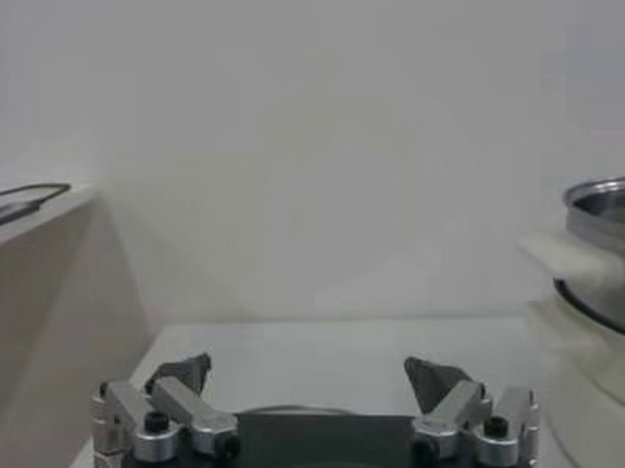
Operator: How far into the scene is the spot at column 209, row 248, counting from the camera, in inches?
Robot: about 28.1 in
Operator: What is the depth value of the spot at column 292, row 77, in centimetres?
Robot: about 65.6 cm
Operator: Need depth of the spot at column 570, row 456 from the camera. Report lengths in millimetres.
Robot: about 437 mm
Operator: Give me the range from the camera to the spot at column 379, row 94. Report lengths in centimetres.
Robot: about 65.7 cm
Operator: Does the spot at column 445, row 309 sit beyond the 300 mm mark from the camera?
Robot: yep
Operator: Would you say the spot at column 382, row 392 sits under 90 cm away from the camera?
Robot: yep
